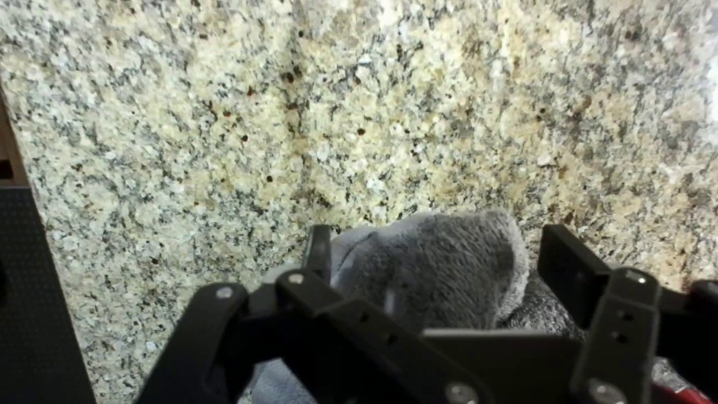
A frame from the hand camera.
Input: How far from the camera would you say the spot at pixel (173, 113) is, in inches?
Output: Around 11.1 inches.
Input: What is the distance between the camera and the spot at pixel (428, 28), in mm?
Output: I'd say 266 millimetres.
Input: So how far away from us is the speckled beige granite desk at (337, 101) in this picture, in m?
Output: About 0.281 metres from the camera.
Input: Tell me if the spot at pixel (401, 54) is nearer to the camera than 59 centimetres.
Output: yes
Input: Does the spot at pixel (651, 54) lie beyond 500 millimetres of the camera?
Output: no
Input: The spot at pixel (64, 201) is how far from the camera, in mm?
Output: 303 millimetres.
